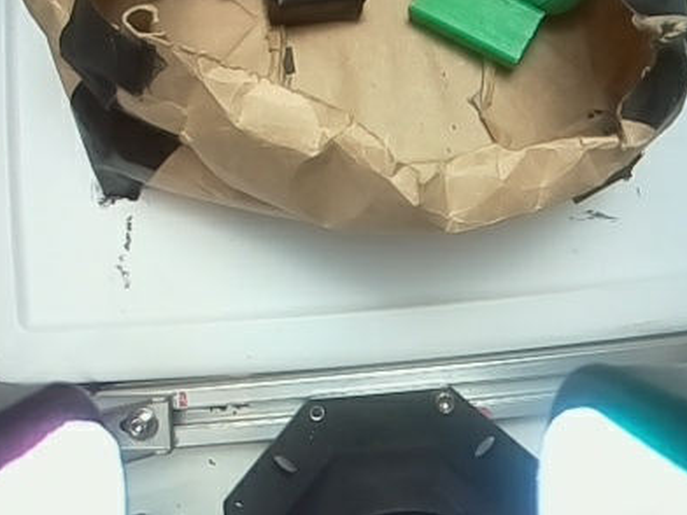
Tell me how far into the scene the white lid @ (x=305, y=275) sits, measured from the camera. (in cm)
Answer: 29.9 centimetres.
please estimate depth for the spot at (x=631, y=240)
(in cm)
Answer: 30.4 centimetres.
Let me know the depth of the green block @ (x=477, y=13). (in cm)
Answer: 28.0 centimetres.
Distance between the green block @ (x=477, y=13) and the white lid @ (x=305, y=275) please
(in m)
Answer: 0.157 metres.
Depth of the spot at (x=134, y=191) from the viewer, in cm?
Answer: 29.6 centimetres.
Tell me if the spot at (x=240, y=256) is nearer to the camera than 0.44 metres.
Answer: Yes.
